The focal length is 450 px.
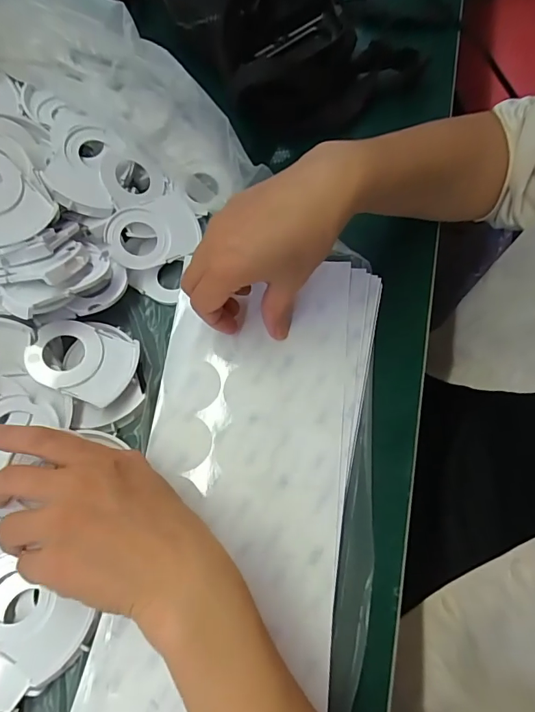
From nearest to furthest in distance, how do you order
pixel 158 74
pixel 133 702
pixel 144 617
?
1. pixel 144 617
2. pixel 133 702
3. pixel 158 74

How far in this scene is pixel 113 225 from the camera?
0.366 metres

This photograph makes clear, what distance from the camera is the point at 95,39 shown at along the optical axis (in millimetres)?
395

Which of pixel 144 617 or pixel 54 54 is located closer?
pixel 144 617

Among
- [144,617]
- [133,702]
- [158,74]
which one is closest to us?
[144,617]

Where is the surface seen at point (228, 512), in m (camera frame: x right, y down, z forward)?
(-0.026, 0.103, 0.295)

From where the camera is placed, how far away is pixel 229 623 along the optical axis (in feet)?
0.702

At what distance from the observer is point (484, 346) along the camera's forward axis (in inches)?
15.89

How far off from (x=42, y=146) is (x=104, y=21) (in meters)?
0.122

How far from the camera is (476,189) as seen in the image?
0.330 metres

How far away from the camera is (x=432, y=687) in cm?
36.0

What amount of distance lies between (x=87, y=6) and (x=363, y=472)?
0.439 m

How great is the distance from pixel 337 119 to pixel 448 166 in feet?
0.507

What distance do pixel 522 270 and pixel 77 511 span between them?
35.6 cm

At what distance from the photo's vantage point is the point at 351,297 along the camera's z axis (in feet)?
1.140

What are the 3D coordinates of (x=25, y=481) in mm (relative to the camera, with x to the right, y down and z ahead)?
(-133, 69, 246)

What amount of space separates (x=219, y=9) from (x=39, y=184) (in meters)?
0.241

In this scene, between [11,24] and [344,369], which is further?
[11,24]

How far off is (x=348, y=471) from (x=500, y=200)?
0.803 feet

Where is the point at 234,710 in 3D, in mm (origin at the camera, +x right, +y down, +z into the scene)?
(-14, 157, 198)

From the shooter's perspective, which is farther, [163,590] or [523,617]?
[523,617]

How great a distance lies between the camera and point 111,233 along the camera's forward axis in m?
0.364

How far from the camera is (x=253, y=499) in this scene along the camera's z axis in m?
0.297
